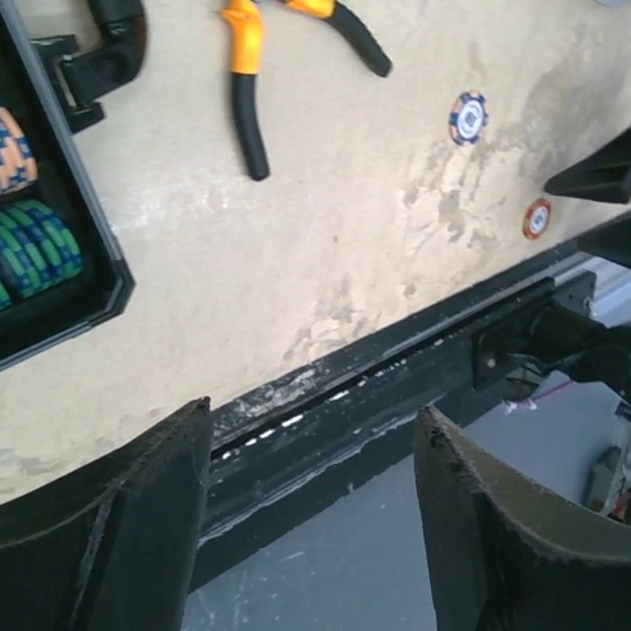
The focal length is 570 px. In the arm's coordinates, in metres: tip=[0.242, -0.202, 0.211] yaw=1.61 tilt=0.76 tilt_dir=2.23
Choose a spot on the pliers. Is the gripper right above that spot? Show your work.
Pliers: pixel (247, 45)
Going straight down, the gripper lands at: (120, 261)
Error right in the image ≈ 0.090 m
Error up in the image ≈ 0.091 m
Image right, in the arm's axes = (cos(yaw), sin(yaw)) = (cos(1.61), sin(1.61)) = (-0.039, 0.999)
Image up, in the arm's axes = (-sin(yaw), cos(yaw)) = (-0.999, -0.039)
Move = error right · image right + error up · image up = 0.090 · (-0.039, 0.999) + 0.091 · (-0.999, -0.039) = (-0.094, 0.086) m
New position = tip + move = (0.242, -0.202) + (-0.094, 0.086) = (0.148, -0.116) m
Length of the move = √((-0.094)² + 0.086²) = 0.127 m
Lined up (within 0.02 m)? 0.127 ≥ 0.02, so no
